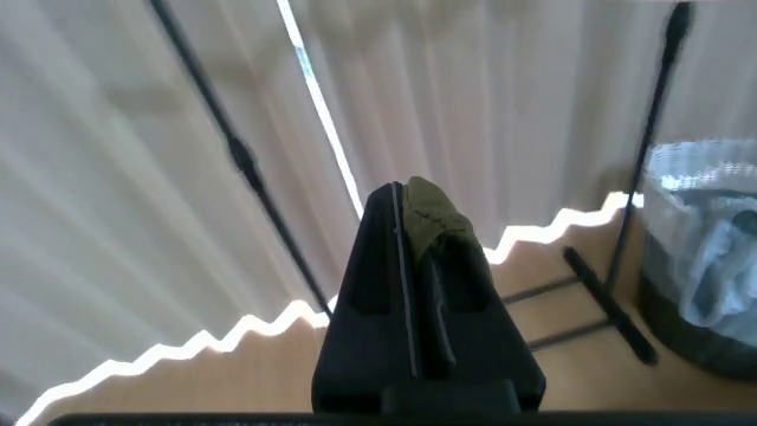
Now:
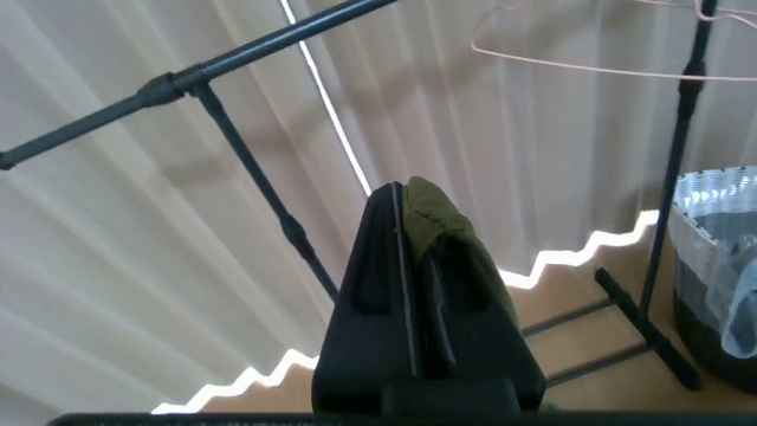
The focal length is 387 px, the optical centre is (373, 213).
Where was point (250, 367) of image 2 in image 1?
[203, 330]
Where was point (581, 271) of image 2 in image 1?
[550, 249]
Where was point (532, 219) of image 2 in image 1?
[505, 189]
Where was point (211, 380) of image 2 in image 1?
[160, 340]
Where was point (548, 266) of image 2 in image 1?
[518, 243]
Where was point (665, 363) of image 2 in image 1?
[624, 340]
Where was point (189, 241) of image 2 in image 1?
[137, 182]
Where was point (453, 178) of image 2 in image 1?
[426, 135]
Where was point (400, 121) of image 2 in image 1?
[373, 64]
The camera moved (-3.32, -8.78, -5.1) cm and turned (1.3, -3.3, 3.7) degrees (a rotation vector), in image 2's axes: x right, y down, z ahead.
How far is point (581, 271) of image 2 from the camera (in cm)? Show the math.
Match in image 1: (550, 249)
Lens distortion: small
Without the rotation = (550, 249) rotated by (-1.3, 3.3, -3.7) degrees = (580, 246)
Disparity in y = 246 - 271 = -25 px
Pixels from centre = 246 - 213 = 33 px
Depth = (focal length × move down - pixels from centre × move ahead) / disparity = (387 × (-8.78) - 33 × (-5.1)) / (-25) = (-3397.86 - (-168.3)) / (-25) = -3229.56 / (-25) = 129.2 cm
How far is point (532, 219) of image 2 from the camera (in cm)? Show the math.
Match in image 1: (505, 189)
Lens distortion: small
Without the rotation = (505, 189) rotated by (-1.3, 3.3, -3.7) degrees = (529, 188)
Disparity in y = 188 - 219 = -31 px
Pixels from centre = 188 - 213 = -25 px
Depth = (focal length × move down - pixels from centre × move ahead) / disparity = (387 × (-8.78) - (-25) × (-5.1)) / (-31) = (-3397.86 - 127.5) / (-31) = -3525.36 / (-31) = 113.7 cm
